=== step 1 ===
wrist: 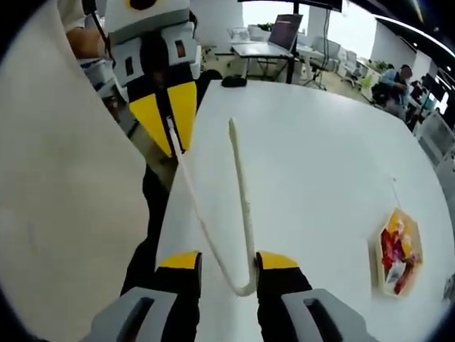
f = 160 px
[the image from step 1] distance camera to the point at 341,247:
21.5 centimetres
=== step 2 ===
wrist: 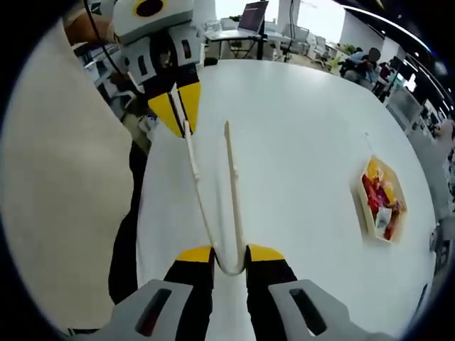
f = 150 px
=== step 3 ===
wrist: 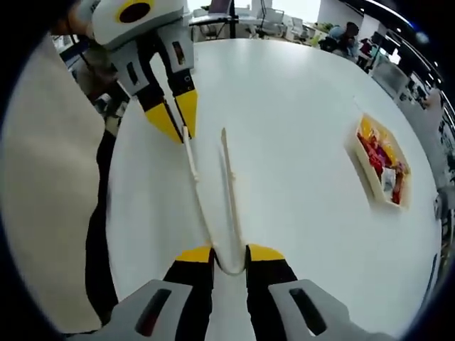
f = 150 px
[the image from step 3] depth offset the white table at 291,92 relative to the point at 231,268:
12.7 centimetres
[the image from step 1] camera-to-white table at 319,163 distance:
33.1 centimetres
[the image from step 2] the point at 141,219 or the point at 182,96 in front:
The point at 182,96
